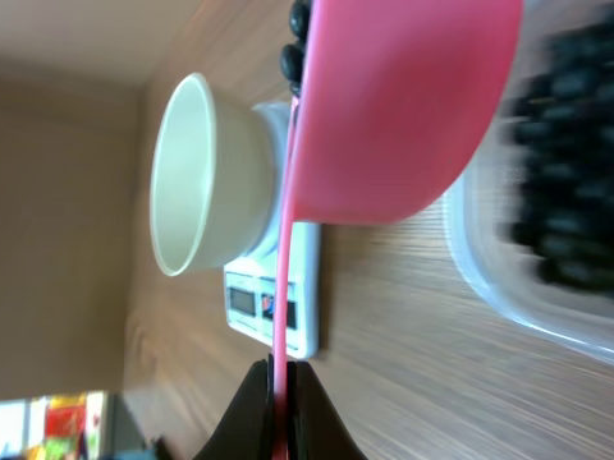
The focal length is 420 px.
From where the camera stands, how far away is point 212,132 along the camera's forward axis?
28.3 centimetres

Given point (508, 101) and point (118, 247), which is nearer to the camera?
point (508, 101)

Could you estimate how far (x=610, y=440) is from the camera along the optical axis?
17.3 centimetres

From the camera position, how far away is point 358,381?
0.298 m

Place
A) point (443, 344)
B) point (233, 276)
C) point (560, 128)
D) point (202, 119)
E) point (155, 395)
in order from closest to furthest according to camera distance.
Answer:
point (560, 128), point (443, 344), point (202, 119), point (233, 276), point (155, 395)

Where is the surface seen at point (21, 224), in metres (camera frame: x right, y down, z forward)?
(-0.661, -0.013, 0.916)

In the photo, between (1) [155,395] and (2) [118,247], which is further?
(2) [118,247]

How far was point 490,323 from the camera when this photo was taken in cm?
21.8

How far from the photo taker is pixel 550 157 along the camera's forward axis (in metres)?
0.146

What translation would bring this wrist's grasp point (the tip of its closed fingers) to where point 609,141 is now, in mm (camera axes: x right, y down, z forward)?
(99, -62, 38)

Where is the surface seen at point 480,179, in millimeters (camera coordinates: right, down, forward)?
(63, -18, 155)

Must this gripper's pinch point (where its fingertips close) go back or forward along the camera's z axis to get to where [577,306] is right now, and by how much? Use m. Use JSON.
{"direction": "forward", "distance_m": 0.036}

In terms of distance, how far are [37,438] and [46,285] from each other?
66.15 inches

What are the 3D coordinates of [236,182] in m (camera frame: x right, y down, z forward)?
(-0.051, -0.034, 0.294)

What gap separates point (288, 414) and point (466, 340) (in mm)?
178

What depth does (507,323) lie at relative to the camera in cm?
21.0

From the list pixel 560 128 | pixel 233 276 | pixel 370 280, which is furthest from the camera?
pixel 233 276

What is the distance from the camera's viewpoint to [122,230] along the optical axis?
1.034 metres

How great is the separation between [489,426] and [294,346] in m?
0.160

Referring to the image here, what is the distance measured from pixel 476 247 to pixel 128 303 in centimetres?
101.9

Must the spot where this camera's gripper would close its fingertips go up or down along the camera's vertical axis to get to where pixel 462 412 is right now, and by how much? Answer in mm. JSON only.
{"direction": "down", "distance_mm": 64}

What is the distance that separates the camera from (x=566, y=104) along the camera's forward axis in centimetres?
14.3

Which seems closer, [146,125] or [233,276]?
[233,276]

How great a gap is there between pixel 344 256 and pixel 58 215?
895 mm

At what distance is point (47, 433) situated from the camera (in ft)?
6.807

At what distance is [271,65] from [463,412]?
1.188ft

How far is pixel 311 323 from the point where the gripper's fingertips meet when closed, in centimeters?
23.7
